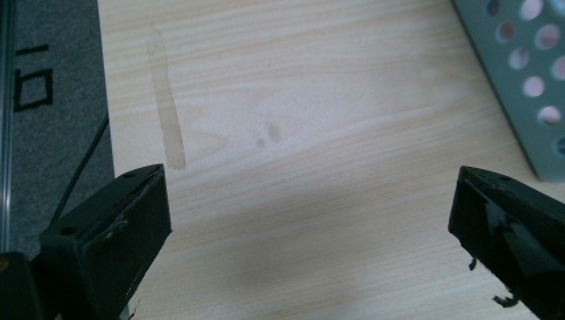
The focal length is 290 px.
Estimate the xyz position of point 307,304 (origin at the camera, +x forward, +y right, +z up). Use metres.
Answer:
(0.130, 0.012, -0.066)

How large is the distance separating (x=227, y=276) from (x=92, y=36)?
1.040 metres

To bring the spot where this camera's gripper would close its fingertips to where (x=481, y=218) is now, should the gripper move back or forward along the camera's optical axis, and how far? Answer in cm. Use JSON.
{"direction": "back", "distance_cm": 3.7}

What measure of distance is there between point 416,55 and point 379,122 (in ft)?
0.155

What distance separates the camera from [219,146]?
15.0cm

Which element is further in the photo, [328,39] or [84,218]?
[328,39]

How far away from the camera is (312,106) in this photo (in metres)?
0.155

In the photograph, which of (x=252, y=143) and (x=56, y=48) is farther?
(x=56, y=48)

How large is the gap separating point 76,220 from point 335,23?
0.160 m

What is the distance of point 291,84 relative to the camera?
158 millimetres

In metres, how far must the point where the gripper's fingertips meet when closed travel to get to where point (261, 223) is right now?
0.042

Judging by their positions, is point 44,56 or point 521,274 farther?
point 44,56

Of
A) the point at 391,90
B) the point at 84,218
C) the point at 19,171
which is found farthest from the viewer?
the point at 19,171

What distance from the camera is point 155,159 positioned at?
0.486 feet

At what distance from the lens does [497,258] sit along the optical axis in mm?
71

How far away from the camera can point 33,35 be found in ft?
2.935

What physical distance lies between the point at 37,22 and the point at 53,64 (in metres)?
0.170

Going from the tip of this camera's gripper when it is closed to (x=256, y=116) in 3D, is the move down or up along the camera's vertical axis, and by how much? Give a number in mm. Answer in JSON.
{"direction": "up", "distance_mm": 29}

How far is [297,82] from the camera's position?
0.158 meters

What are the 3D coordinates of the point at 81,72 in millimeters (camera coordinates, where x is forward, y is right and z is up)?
(861, -599, 261)

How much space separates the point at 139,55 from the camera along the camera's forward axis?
16.3 centimetres

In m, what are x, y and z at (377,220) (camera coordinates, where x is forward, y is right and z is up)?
(0.140, 0.047, -0.030)

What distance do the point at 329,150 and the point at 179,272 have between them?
0.094m

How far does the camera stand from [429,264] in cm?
13.4

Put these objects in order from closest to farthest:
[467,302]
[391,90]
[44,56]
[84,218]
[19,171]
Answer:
[84,218] < [467,302] < [391,90] < [19,171] < [44,56]

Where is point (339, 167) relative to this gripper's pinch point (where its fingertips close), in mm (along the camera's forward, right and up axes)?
(34, 19, 3)

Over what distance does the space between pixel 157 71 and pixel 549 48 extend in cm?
18.5
